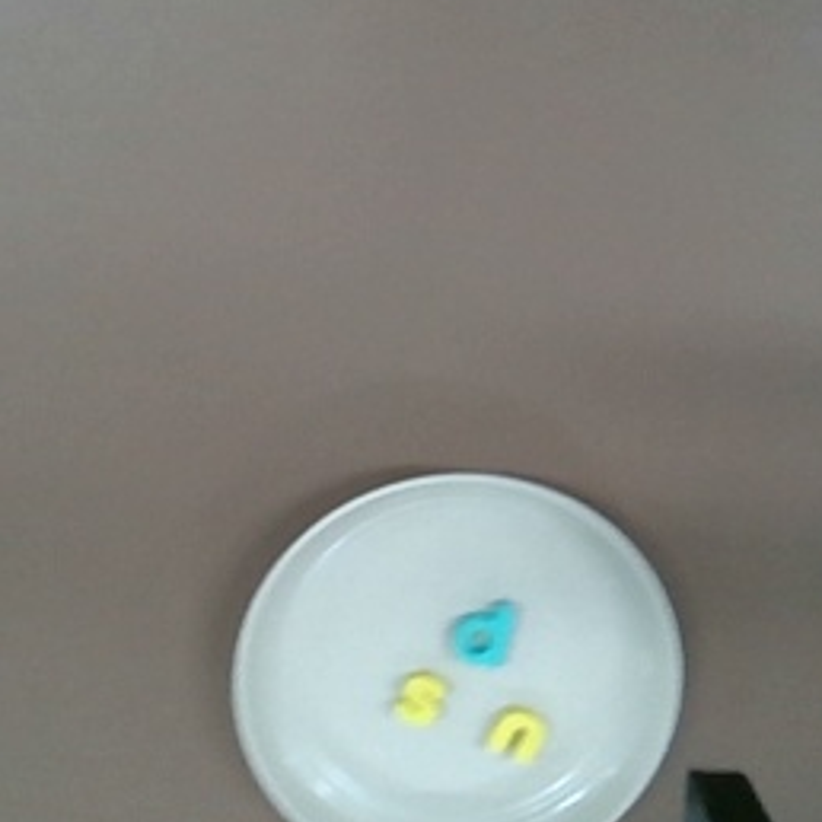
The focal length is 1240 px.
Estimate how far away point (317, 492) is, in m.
0.558
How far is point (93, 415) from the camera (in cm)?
55.1
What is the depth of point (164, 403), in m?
0.550
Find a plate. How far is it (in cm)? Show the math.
Pixel: (457, 654)
Endpoints: (234, 680), (680, 680)
Size in the image = 680 - 234 = 446 px
Real size ≈ 20.0 cm
Distance from the camera = focal length * real size / size in the image = 1240 * 20.0 / 446 = 55.6 cm
